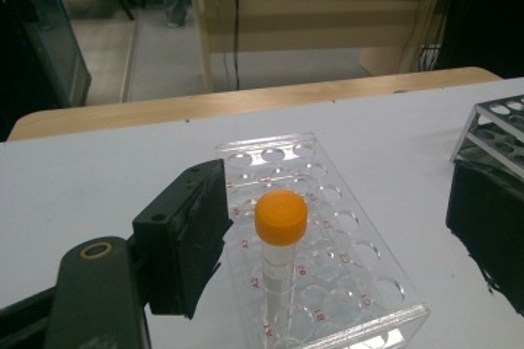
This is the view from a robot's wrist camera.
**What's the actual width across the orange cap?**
2.0 cm

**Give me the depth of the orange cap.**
12.2 cm

